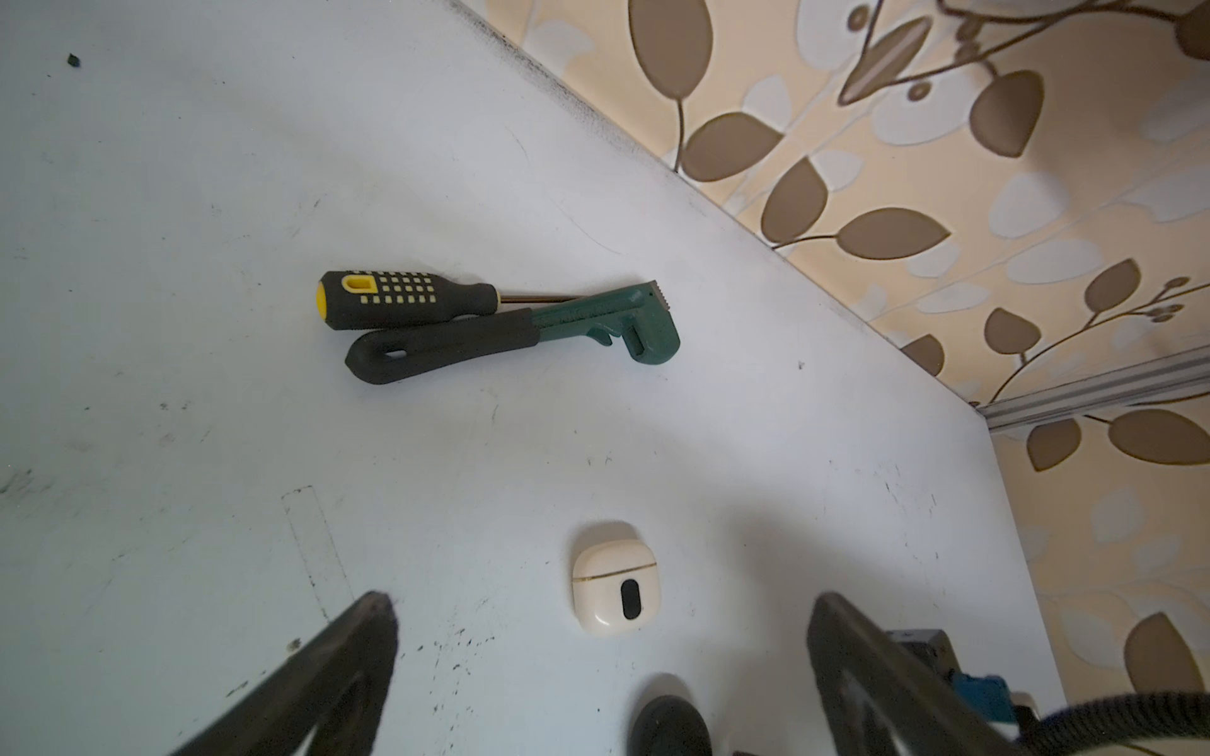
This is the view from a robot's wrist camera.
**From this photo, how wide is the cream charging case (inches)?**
2.0 inches

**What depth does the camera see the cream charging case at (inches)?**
9.2 inches

